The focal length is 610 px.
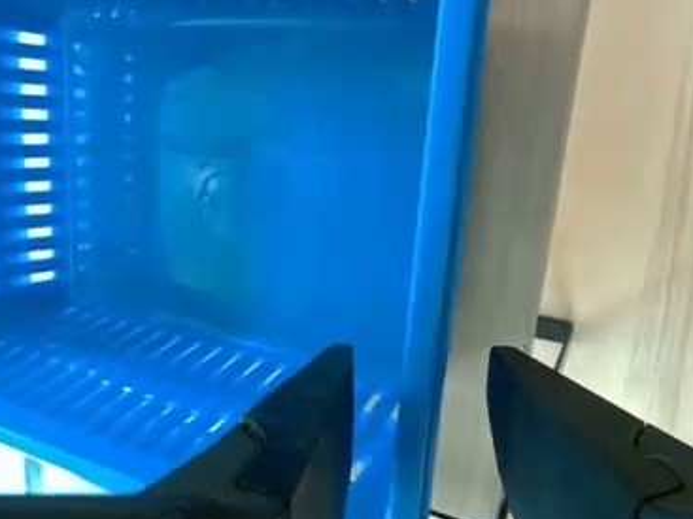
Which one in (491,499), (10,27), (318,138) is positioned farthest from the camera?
(10,27)

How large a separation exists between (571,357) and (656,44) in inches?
5.74

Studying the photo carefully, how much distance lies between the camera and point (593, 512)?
66mm

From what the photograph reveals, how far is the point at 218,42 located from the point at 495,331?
0.122 metres

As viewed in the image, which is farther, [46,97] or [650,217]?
[650,217]

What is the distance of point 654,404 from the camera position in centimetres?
27.8

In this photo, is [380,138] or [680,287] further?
[680,287]

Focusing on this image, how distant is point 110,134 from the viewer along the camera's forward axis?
220mm

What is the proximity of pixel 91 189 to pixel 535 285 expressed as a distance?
0.164 meters

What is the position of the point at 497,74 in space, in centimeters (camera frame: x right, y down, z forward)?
(3.5, -4.3, 14.0)

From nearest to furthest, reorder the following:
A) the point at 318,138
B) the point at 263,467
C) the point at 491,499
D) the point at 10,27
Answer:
the point at 263,467
the point at 491,499
the point at 318,138
the point at 10,27

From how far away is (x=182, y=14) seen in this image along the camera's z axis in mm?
196

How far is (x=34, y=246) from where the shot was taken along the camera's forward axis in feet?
0.746

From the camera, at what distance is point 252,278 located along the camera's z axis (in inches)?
7.84

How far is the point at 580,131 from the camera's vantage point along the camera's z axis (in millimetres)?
272

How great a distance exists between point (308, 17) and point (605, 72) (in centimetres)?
15.2

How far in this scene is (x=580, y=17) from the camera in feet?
0.435

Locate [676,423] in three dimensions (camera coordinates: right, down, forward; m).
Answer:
(0.154, 0.077, 0.275)

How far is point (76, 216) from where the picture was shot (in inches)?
9.16

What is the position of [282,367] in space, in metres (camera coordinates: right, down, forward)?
(-0.020, 0.033, 0.189)

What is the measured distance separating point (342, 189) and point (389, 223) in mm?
18

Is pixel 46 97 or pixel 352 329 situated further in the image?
pixel 46 97

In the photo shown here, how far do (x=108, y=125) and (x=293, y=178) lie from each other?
0.257 ft
